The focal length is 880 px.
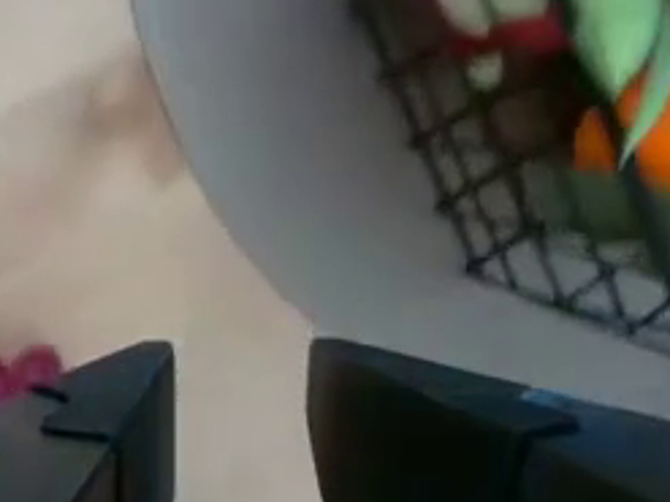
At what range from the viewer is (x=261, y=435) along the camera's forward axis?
307 mm

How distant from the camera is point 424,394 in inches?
3.02

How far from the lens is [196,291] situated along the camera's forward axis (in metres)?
0.295

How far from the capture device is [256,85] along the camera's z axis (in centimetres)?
29.8

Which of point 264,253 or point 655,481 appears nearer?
point 655,481

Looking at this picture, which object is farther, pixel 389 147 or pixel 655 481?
pixel 389 147

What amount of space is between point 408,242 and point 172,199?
8.7cm

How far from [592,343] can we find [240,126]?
0.158m

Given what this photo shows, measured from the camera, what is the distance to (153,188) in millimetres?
288

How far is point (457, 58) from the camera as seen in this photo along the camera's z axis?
30.8 cm

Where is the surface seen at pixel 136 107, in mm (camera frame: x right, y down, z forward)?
(-66, -48, 284)

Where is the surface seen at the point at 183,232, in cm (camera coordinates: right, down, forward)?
(-5.1, -0.6, 29.2)

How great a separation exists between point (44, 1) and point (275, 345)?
0.139m

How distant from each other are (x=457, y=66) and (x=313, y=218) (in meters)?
0.073

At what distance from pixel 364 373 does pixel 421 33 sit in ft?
0.796

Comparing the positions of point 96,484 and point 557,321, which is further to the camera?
point 557,321

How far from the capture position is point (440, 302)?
329mm

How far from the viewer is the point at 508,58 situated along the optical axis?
268 mm

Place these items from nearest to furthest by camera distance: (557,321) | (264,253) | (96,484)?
1. (96,484)
2. (264,253)
3. (557,321)

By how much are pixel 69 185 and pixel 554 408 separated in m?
0.231

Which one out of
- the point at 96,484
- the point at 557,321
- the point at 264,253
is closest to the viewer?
the point at 96,484

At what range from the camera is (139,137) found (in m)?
0.285

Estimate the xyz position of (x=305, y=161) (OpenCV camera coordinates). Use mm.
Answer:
(-11, -31, 306)
